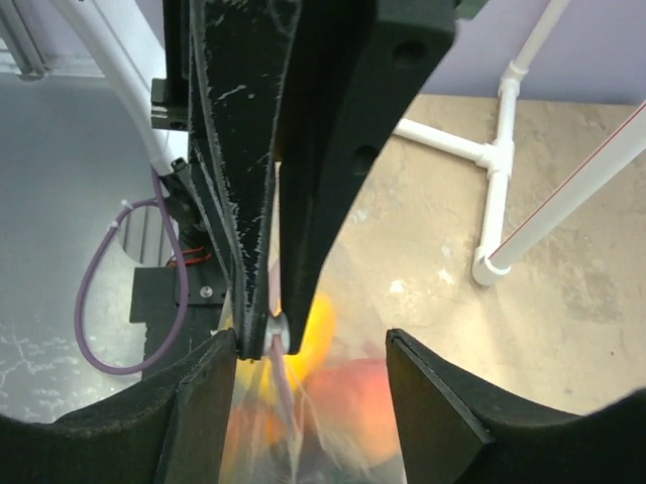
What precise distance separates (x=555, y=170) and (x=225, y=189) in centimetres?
68.4

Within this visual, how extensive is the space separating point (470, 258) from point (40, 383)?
1.688 ft

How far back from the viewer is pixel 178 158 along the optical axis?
1.296 ft

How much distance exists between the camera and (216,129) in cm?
10.8

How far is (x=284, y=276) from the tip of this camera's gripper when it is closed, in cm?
1.9

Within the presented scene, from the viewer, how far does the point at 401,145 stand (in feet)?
2.141

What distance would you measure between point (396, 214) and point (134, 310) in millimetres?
347

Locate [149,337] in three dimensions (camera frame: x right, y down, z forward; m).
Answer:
(-0.186, 0.102, 0.465)

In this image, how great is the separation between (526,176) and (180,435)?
0.684 metres

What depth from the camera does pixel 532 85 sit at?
75.2 cm

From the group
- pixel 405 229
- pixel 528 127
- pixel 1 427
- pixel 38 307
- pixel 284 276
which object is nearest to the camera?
pixel 1 427

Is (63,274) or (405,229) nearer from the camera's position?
(63,274)

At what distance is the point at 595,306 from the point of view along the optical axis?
57.2 cm

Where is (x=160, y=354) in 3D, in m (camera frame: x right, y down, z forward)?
(-0.169, 0.117, 0.451)

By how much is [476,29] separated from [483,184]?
0.759ft

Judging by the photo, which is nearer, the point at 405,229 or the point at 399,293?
the point at 399,293

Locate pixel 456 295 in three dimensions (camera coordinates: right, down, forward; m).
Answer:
(0.167, 0.068, 0.550)

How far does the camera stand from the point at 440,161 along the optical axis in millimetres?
650

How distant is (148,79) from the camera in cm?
37.1

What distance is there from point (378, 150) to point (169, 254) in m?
0.438

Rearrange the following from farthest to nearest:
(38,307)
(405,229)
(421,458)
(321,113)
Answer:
(405,229) > (38,307) > (321,113) > (421,458)

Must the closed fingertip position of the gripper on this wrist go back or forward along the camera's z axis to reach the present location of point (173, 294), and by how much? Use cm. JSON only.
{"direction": "forward", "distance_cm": 34.3}

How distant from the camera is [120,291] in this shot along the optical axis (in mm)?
484

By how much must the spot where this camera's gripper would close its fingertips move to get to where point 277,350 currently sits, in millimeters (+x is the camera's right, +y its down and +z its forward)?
(-13, 11, 9)

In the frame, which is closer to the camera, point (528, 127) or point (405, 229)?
point (405, 229)

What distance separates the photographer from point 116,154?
0.570m

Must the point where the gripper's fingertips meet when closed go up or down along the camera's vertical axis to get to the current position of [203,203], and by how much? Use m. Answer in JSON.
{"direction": "up", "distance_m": 0.043}
